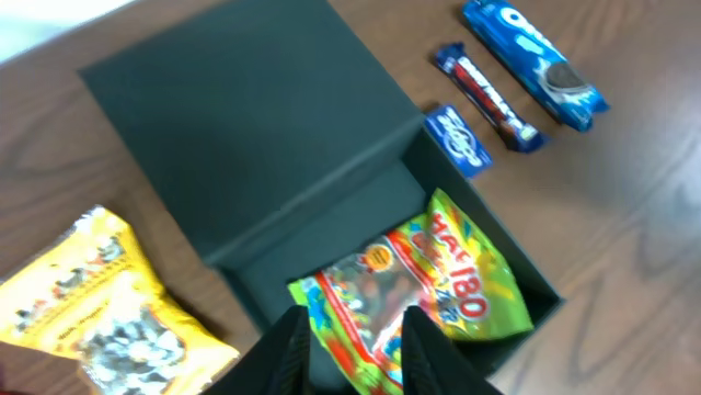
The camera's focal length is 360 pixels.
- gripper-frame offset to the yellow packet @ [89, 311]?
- 18.9 cm to the left, 11.1 cm down and 11.9 cm forward
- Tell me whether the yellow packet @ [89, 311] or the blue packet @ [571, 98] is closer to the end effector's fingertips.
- the yellow packet
